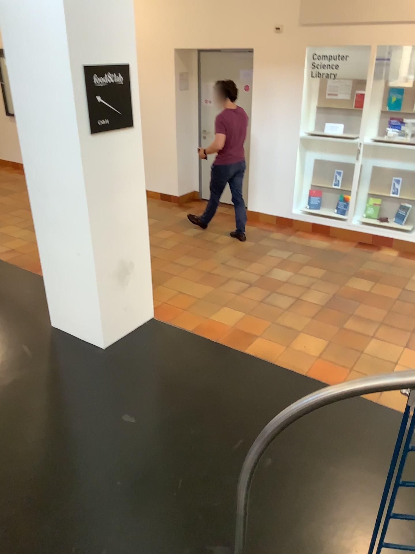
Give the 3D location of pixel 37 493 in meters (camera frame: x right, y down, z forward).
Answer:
(-0.88, 1.15, 2.38)

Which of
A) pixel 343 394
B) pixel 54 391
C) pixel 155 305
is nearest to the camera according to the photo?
pixel 343 394

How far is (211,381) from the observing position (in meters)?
3.21

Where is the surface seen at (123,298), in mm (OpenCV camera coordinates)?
(-652, 216, 3594)

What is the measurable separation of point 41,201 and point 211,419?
196cm

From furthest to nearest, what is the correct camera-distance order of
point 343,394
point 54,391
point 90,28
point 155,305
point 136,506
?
point 155,305 → point 54,391 → point 90,28 → point 136,506 → point 343,394

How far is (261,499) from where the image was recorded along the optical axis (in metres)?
2.33

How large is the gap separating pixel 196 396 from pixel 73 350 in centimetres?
109

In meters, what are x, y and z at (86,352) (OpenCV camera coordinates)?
(-0.92, 0.62, 3.51)

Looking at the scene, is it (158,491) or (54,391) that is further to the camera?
(54,391)

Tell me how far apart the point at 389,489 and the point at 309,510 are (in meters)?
1.15

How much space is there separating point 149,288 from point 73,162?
4.33 ft

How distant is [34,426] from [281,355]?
1776mm

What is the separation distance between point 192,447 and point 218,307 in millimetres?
1629

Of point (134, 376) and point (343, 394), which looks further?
point (134, 376)

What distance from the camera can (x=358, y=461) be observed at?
2557 mm

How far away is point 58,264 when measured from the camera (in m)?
3.52

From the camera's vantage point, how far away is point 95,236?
3229mm

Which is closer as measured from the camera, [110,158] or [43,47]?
[43,47]

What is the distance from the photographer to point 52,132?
9.83 ft

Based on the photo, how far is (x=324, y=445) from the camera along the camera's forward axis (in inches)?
104

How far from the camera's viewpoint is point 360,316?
3955 mm

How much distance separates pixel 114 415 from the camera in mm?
2895
